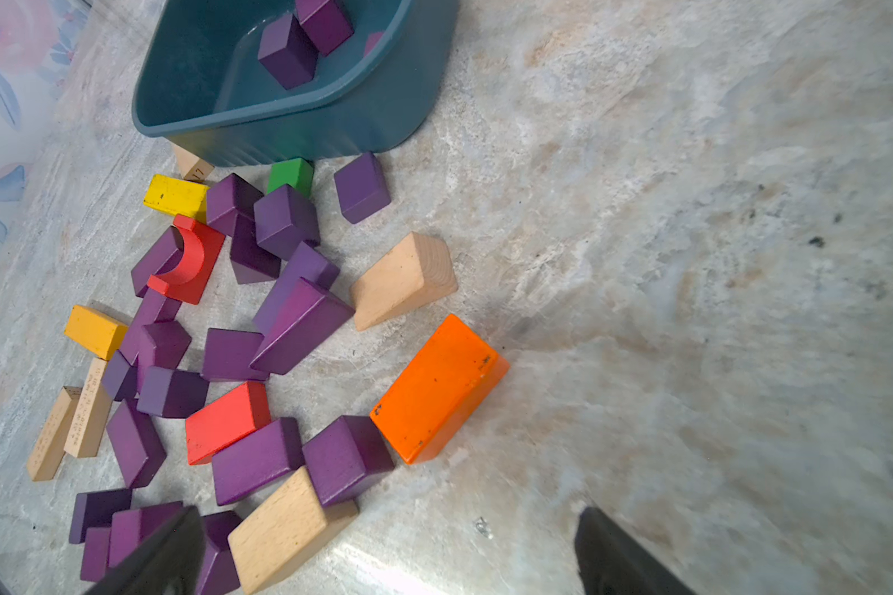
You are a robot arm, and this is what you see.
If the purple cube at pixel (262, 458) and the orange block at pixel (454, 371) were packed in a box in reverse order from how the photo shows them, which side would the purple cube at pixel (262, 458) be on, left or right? right
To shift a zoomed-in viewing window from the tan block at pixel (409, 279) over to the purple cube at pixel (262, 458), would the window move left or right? left
